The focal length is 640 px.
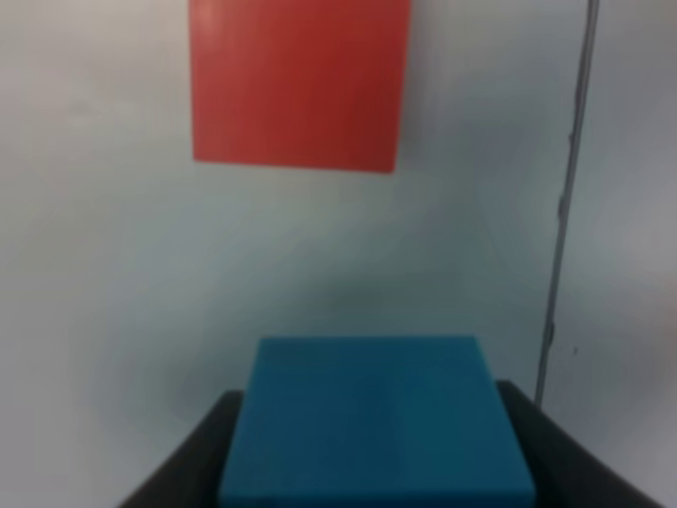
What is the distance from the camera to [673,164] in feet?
0.591

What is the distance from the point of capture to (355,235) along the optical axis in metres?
0.178

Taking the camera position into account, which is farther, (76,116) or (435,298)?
(435,298)

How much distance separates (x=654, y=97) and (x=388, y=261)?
84 millimetres

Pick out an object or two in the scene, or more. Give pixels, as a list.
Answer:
- teal-blue cube (377, 418)

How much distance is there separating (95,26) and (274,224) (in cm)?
6.5

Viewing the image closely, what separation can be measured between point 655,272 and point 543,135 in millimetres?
55

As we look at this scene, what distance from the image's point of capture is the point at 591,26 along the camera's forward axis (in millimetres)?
167

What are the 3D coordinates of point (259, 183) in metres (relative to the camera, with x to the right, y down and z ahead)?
(-0.020, -0.020, 0.170)

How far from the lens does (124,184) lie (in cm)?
16.5

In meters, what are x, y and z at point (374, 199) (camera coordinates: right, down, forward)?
(0.011, -0.016, 0.176)

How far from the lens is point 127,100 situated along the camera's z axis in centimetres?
15.9

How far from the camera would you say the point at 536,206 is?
7.13 inches

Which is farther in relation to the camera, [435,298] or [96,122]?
[435,298]

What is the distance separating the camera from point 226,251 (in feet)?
0.573

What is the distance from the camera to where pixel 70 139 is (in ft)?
0.526
